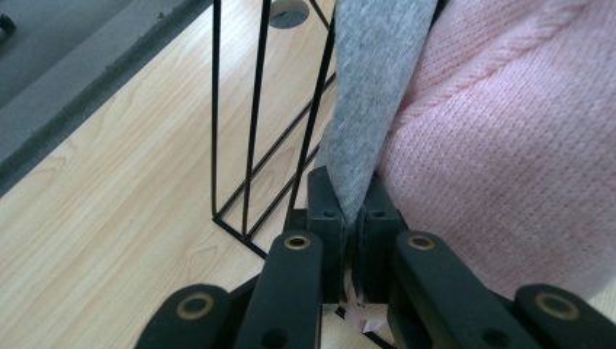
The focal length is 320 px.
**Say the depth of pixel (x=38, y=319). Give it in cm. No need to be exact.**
22 cm

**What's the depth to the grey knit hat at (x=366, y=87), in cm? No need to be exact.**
8 cm

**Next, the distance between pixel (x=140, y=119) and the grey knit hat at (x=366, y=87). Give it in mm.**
275 mm

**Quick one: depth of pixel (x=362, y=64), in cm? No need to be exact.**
7 cm

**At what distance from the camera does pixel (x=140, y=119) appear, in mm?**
291 mm

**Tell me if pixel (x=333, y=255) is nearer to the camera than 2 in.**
no

